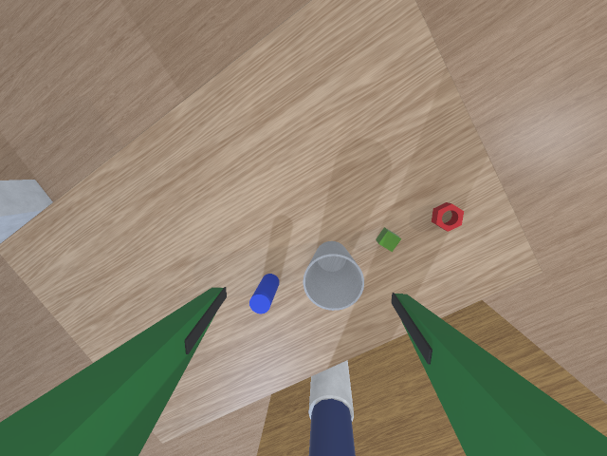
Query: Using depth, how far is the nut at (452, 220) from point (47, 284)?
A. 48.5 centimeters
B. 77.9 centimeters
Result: B. 77.9 centimeters
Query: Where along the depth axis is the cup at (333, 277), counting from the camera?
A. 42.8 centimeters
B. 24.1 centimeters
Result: A. 42.8 centimeters
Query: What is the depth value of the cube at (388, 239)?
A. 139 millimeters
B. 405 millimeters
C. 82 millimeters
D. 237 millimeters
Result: B. 405 millimeters
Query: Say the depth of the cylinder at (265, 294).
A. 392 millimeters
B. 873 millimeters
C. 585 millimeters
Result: A. 392 millimeters
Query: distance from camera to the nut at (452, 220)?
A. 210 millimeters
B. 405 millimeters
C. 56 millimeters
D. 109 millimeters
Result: B. 405 millimeters
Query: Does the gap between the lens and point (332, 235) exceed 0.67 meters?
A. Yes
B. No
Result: B. No
